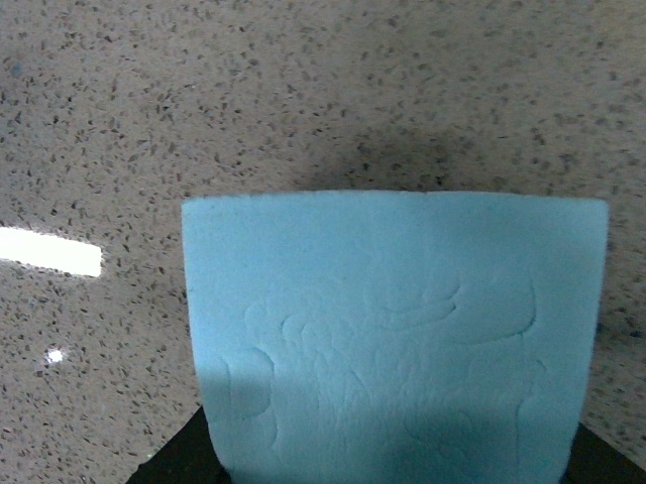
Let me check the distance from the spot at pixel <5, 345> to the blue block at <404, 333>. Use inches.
about 6.7 inches
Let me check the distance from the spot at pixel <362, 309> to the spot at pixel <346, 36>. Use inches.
about 3.9 inches
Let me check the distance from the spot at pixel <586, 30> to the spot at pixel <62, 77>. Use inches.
about 6.6 inches
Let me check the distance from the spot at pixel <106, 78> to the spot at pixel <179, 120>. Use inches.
about 1.2 inches
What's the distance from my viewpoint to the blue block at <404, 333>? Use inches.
about 2.2 inches
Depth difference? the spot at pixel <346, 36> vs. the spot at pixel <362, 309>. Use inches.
about 2.6 inches
